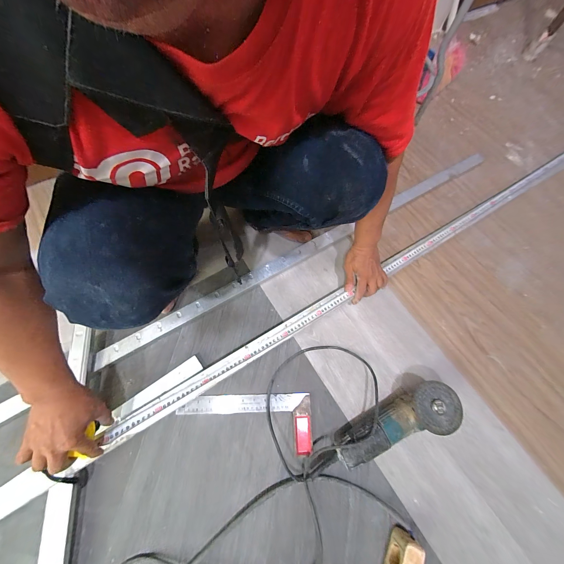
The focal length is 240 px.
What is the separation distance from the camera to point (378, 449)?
497 mm

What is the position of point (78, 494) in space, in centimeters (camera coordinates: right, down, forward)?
(-41.3, 43.0, 48.3)

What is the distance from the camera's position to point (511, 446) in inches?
22.07

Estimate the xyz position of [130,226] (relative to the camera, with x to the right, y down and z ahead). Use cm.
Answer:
(-17.5, -6.5, 27.5)

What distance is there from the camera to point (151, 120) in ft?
0.669

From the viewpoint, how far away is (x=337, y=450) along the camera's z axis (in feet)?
1.670

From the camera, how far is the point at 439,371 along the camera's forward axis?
24.09 inches

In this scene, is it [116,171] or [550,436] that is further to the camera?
[550,436]

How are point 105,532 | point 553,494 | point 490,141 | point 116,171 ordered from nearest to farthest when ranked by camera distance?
point 116,171
point 105,532
point 553,494
point 490,141

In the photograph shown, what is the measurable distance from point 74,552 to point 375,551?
58.8cm

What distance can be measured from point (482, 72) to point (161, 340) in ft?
6.053

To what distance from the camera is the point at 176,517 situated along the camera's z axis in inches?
18.81

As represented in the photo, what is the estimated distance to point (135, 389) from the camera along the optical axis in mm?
560

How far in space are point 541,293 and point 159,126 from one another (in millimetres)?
1021

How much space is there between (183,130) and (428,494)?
2.577 ft

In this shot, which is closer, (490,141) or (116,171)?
(116,171)

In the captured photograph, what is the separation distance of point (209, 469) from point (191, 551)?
5.15 inches

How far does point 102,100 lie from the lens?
17.5cm

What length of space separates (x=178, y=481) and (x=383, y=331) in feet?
1.912

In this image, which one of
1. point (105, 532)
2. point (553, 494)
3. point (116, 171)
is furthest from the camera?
point (553, 494)

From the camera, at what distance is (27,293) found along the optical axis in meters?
0.322

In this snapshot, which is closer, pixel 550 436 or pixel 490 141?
pixel 550 436

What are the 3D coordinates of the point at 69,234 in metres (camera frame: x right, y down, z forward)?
(-0.224, -0.050, 0.251)
